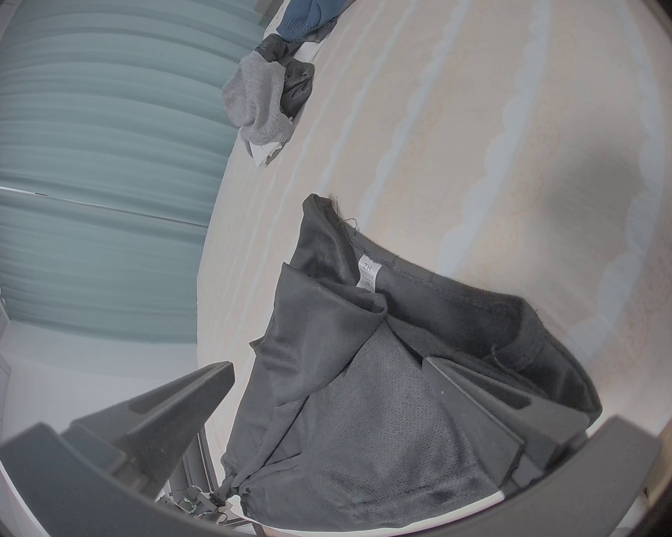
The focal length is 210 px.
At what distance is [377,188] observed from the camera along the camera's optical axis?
0.149m

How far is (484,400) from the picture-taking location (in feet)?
0.175

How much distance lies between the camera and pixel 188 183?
118.2 centimetres

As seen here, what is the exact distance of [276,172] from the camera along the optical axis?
1.043ft

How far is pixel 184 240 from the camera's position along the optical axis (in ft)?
4.621

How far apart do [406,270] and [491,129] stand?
0.097 metres

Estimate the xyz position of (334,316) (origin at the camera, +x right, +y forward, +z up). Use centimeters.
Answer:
(0.0, 13.4, -3.1)

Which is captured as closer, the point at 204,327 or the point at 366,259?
the point at 366,259

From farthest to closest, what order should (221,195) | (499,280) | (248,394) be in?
(221,195) > (248,394) > (499,280)

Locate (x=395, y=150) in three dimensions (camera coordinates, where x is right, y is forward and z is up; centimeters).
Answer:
(4.5, 13.9, 8.7)

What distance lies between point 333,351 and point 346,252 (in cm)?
7.3

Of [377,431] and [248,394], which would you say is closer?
[377,431]

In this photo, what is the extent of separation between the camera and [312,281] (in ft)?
0.492

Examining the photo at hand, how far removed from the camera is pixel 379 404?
0.110 m

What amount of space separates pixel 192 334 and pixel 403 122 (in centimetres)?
272.9

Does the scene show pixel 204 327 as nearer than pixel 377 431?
No

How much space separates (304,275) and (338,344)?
0.058m

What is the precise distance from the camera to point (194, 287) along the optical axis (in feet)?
5.601

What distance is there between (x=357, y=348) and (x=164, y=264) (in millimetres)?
1952

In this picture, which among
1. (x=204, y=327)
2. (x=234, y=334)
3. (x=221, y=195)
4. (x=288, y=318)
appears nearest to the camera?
(x=288, y=318)

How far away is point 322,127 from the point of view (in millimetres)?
222

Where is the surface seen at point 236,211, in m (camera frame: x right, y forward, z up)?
(-0.276, 0.525, 0.158)

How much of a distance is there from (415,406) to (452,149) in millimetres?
146
